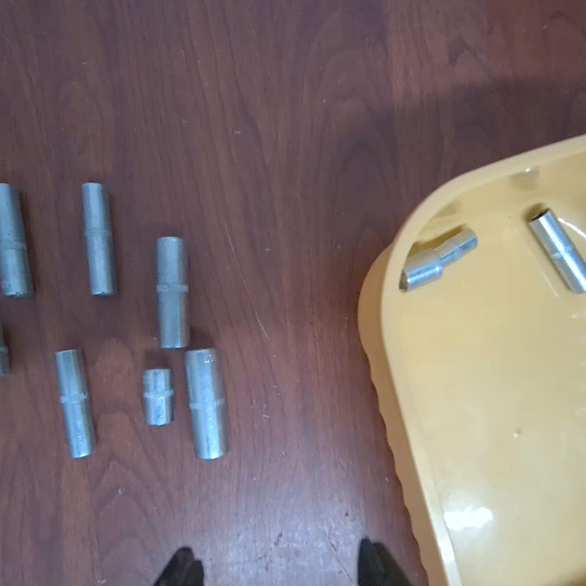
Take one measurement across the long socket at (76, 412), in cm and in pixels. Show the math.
Real size ≈ 4.7 cm
Edges: (67, 350), (83, 457)
Size in the image = √((83 − 67)² + (457 − 350)²) = 108 px
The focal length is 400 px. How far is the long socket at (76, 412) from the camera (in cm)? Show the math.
Depth = focal length × real size / size in the image = 400 × 4.7 / 108 = 17.4 cm
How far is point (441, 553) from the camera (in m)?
0.15
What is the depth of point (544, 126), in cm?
22.3
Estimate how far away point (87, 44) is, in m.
0.19
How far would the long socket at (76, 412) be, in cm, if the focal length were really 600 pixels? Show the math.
Depth = focal length × real size / size in the image = 600 × 4.7 / 108 = 26.1 cm
